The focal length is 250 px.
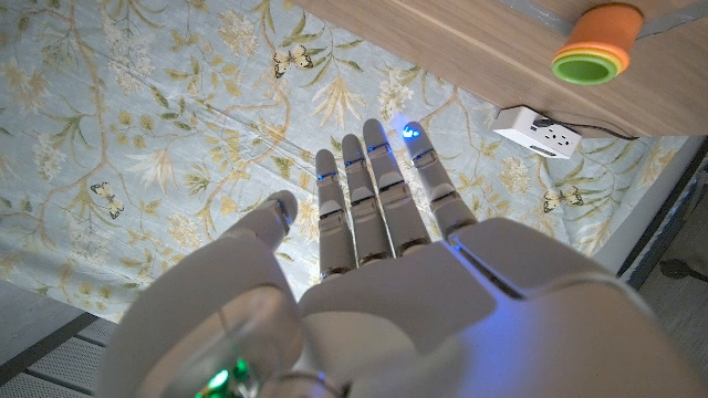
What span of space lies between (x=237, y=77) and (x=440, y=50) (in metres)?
0.414

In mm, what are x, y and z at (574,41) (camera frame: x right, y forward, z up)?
(216, 236, 144)

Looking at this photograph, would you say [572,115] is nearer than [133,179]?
Yes

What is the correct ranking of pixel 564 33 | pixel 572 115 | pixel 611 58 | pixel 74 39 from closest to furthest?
pixel 611 58 → pixel 564 33 → pixel 572 115 → pixel 74 39

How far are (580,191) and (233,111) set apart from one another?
805 millimetres

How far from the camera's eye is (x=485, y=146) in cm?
56.0

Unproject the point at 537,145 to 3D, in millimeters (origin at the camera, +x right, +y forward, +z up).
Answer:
(388, 508, 113)

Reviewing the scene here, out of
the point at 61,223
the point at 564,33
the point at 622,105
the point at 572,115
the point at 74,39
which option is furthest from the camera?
the point at 61,223

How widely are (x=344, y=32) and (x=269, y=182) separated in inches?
13.37

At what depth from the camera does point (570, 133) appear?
0.482 meters

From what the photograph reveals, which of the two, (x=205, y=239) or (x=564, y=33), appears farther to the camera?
(x=205, y=239)

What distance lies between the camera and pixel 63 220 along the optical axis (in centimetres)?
59.7

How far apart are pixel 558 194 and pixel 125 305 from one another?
1093mm

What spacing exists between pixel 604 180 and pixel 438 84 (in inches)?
16.47

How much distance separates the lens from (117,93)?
21.30 inches

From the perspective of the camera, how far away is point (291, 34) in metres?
0.517

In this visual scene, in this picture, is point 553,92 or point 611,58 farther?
point 553,92

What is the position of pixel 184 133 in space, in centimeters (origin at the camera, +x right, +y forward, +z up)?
(-37.0, 55.5, 14.8)

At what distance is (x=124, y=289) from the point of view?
24.81 inches

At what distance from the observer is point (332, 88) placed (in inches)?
21.09

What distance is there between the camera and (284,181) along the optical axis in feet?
1.883

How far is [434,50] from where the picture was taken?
1.427 ft

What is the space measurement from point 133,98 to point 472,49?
686 millimetres
